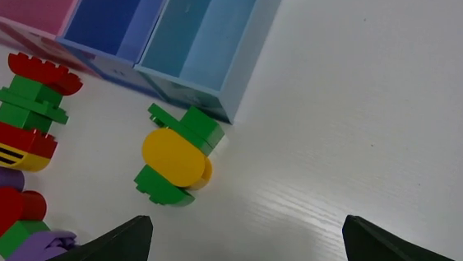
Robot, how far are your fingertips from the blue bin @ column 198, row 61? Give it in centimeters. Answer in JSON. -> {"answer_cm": 23.1}
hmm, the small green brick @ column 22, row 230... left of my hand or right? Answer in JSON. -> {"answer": "left"}
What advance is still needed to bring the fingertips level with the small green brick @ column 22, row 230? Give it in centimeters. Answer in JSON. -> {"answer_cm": 7.4}
